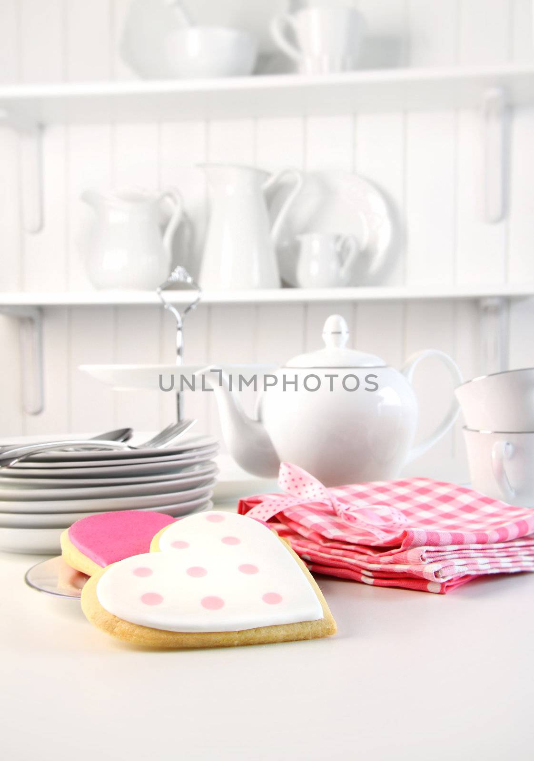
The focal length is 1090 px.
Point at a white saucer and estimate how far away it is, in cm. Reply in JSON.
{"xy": [108, 466], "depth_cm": 77.2}
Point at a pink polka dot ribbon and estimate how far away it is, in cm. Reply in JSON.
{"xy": [324, 498], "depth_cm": 79.1}
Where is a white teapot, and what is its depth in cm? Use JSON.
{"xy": [330, 414], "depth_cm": 96.3}
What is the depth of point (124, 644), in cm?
61.4
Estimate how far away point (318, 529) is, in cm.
75.0
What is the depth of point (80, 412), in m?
2.011
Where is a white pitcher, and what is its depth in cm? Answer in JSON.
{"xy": [242, 228], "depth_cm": 173.7}
